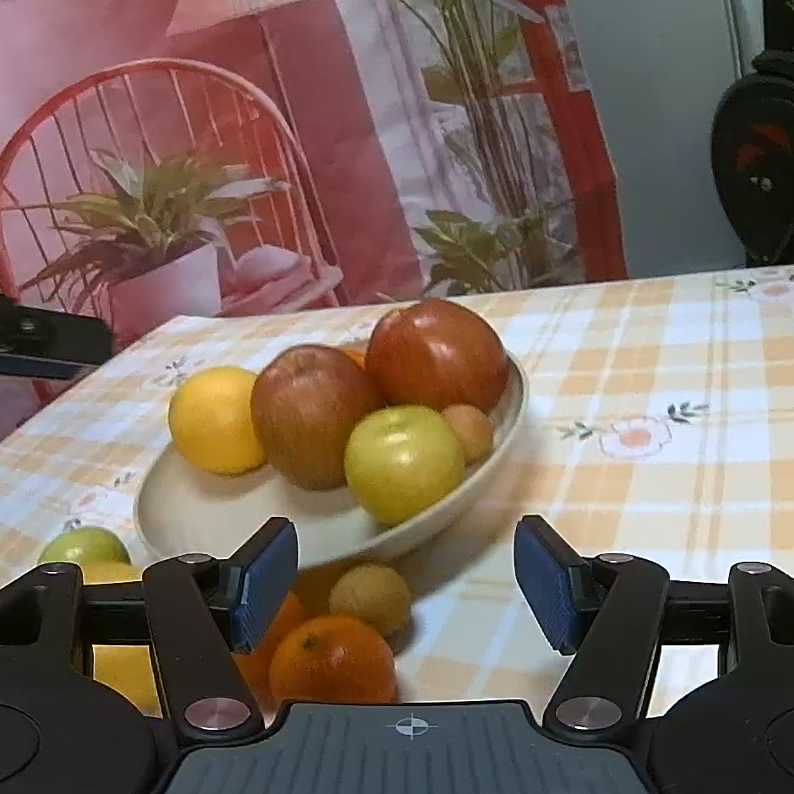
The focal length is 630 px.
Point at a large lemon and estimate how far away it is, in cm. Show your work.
Pixel: (210, 410)
Opposite edges: (208, 368), (220, 474)
Span in pixels = sqrt((220 - 208)^2 + (474 - 368)^2) = 107 px
Real span: about 5.5 cm
Distance from the camera = focal length * real span / span in pixels = 630 * 5.5 / 107 = 32.4 cm
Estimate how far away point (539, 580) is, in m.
0.113
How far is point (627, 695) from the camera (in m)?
0.060
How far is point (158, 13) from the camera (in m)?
0.617
